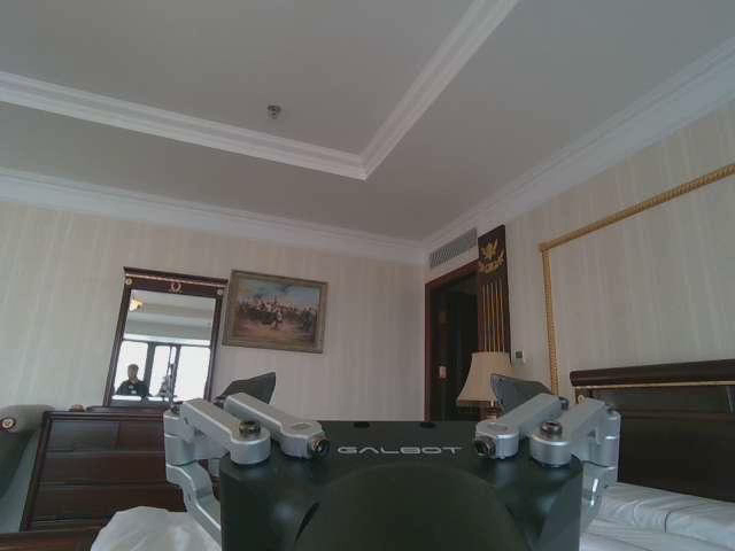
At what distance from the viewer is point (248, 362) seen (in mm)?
3490

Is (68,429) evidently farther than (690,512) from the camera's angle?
Yes

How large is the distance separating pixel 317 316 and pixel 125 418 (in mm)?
1598

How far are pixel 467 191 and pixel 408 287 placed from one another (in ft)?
3.941

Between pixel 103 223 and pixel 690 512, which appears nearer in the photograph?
pixel 690 512

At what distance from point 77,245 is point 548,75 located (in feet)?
10.626

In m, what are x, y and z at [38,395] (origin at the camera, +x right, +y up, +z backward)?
(-2.141, -0.763, -2.940)

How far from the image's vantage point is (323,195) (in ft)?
11.140

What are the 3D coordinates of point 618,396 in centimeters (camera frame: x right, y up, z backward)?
(123.1, -56.4, -215.8)

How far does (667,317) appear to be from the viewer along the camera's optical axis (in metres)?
2.018

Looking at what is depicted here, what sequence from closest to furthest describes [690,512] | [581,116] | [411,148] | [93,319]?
1. [690,512]
2. [581,116]
3. [411,148]
4. [93,319]

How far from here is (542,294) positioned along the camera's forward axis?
2773 millimetres

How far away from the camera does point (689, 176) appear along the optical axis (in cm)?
202.2

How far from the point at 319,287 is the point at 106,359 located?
1.673m

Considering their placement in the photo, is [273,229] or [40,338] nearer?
[40,338]

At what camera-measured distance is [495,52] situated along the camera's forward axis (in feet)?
6.571

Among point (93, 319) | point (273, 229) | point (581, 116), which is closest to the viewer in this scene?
point (581, 116)

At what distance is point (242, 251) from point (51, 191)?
1.411m

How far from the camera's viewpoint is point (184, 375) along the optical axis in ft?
10.724

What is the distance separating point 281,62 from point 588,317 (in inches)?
82.15

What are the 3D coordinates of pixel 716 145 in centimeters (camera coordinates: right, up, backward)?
(153.1, 58.6, -193.9)

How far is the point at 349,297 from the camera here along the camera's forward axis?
12.890 ft

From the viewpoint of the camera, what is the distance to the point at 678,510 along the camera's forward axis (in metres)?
1.523
